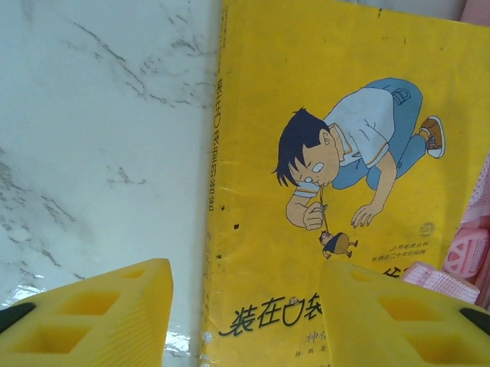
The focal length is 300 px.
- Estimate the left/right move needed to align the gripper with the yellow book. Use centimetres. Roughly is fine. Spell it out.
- Five centimetres right
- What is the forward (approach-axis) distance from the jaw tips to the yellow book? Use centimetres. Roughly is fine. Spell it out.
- Six centimetres
